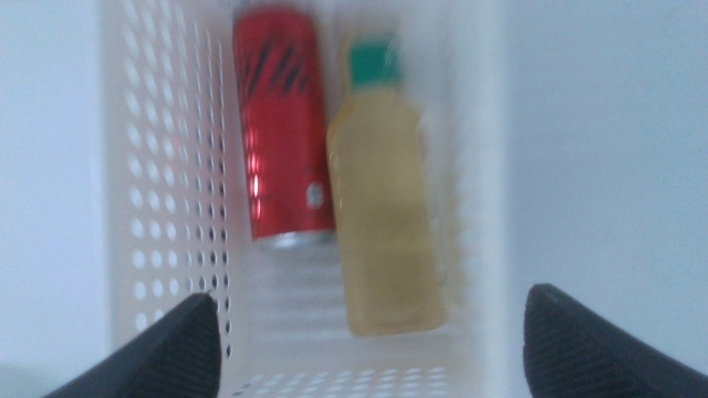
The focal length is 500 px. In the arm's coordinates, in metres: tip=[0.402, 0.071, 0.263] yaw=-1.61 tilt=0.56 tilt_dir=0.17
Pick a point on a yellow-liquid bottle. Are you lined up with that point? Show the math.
Yellow-liquid bottle: pixel (385, 221)
Spot straight below the gripper: (405, 298)
Offset right in the picture ≈ -0.009 m
Offset up in the picture ≈ 0.042 m
Picture right, in the arm's axes = (cos(yaw), sin(yaw)) = (cos(-1.61), sin(-1.61)) = (-0.039, -0.999)
Picture up, in the arm's axes = (-sin(yaw), cos(yaw)) = (0.999, -0.039)
Move = offset right × picture right + offset up × picture up = -0.009 × (-0.039, -0.999) + 0.042 × (0.999, -0.039) = (0.042, 0.007) m
Target = tip + move = (0.402, 0.071) + (0.042, 0.007) = (0.444, 0.078) m
Length of the move = √(0.042² + 0.007²) = 0.043 m
Lined up (within 0.02 m)? 0.043 ≥ 0.02, so no
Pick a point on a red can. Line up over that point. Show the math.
Red can: pixel (281, 132)
Spot straight below the gripper: (405, 298)
Offset right in the picture ≈ -0.066 m
Offset up in the picture ≈ 0.096 m
Picture right, in the arm's axes = (cos(yaw), sin(yaw)) = (cos(-1.61), sin(-1.61)) = (-0.039, -0.999)
Picture up, in the arm's axes = (-sin(yaw), cos(yaw)) = (0.999, -0.039)
Move = offset right × picture right + offset up × picture up = -0.066 × (-0.039, -0.999) + 0.096 × (0.999, -0.039) = (0.098, 0.062) m
Target = tip + move = (0.402, 0.071) + (0.098, 0.062) = (0.500, 0.133) m
Length of the move = √(0.098² + 0.062²) = 0.116 m
Lined up to begin with (within 0.02 m)? 0.116 ≥ 0.02, so no
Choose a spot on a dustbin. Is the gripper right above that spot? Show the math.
Dustbin: pixel (166, 166)
Spot straight below the gripper: (405, 298)
Offset right in the picture ≈ -0.128 m
Offset up in the picture ≈ 0.078 m
Picture right, in the arm's axes = (cos(yaw), sin(yaw)) = (cos(-1.61), sin(-1.61)) = (-0.039, -0.999)
Picture up, in the arm's axes = (-sin(yaw), cos(yaw)) = (0.999, -0.039)
Move = offset right × picture right + offset up × picture up = -0.128 × (-0.039, -0.999) + 0.078 × (0.999, -0.039) = (0.083, 0.125) m
Target = tip + move = (0.402, 0.071) + (0.083, 0.125) = (0.485, 0.196) m
Length of the move = √(0.083² + 0.125²) = 0.150 m
Lined up (within 0.02 m)? 0.150 ≥ 0.02, so no
